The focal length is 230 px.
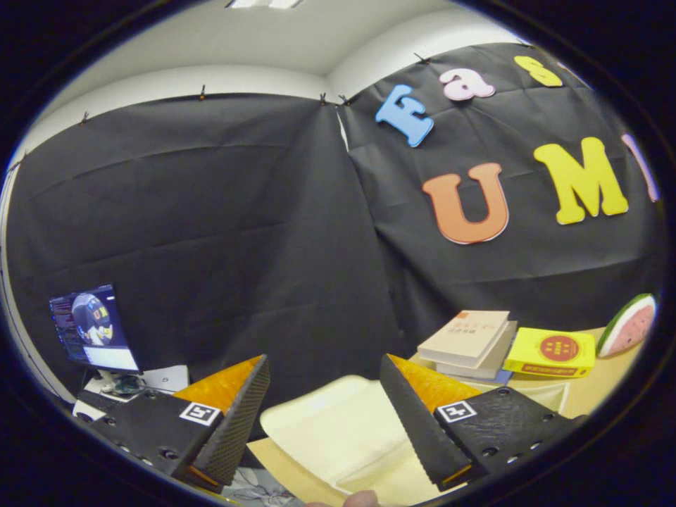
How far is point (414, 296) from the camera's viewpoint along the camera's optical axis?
3.217 feet

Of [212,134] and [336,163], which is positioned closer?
[212,134]

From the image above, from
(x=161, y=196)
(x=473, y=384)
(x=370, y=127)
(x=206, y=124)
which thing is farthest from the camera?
(x=370, y=127)

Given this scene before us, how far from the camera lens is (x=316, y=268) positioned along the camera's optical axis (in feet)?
2.97

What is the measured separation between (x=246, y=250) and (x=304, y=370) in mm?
614

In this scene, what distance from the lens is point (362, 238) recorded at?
1.01 metres

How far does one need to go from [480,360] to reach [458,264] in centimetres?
50.2

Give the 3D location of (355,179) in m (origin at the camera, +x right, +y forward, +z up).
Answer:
(0.089, 1.053, 0.411)

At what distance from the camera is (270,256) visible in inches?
32.97

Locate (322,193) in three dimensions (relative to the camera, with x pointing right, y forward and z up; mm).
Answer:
(-65, 959, 301)

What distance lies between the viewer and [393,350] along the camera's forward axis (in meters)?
1.01

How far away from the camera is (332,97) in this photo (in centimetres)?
114.5

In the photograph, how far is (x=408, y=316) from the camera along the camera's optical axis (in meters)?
1.01

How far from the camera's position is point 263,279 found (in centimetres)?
81.8

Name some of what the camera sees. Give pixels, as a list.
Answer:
- cream storage box lid (324,429)

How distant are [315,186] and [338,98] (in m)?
0.88

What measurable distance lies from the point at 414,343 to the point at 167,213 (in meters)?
1.25

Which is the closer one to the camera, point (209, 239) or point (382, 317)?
point (209, 239)
